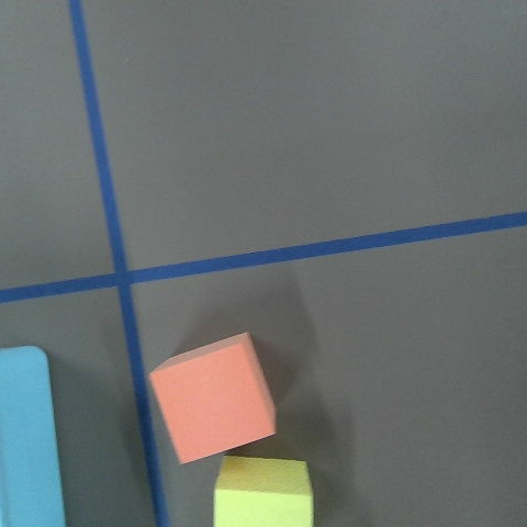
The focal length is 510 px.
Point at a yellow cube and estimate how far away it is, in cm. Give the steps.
Pixel: (258, 493)
Opposite edges: (215, 491), (311, 491)
Span in the image = 311 - 215 = 96 px
Real span ≈ 6.0 cm
Distance = focal length * real span / span in the image = 510 * 6.0 / 96 = 31.9 cm
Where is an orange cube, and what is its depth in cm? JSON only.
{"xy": [217, 406], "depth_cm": 31.5}
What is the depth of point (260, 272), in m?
0.37
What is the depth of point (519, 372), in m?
0.36
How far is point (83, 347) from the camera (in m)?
0.38
